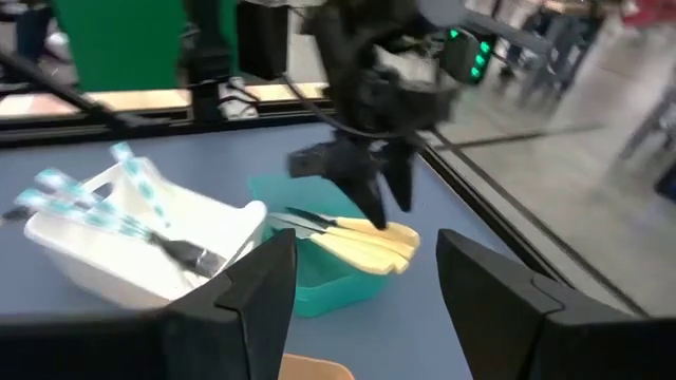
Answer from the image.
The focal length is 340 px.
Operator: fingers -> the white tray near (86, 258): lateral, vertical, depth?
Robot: Left 9.0 in; down 4.2 in; forward 6.3 in
